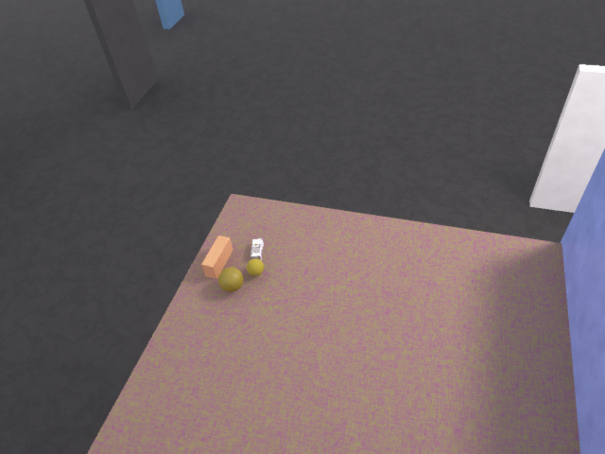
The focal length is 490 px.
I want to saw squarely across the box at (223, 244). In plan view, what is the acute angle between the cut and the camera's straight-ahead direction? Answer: 71°
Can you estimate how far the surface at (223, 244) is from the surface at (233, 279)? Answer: 11.4 cm
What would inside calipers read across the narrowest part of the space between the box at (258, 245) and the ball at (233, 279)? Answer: 5.7 cm
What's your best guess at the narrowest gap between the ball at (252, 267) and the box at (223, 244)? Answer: 6.4 cm
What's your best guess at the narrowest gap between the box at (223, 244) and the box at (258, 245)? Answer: 5.1 cm
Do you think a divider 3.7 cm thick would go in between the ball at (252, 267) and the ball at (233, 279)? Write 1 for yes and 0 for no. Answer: 0
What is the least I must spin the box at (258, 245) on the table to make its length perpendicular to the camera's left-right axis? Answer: 7°
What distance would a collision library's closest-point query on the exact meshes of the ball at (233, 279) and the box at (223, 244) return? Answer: 2.0 cm
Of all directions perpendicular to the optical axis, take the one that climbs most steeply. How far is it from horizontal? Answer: 43°
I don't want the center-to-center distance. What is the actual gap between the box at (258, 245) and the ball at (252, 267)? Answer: 1.6 cm
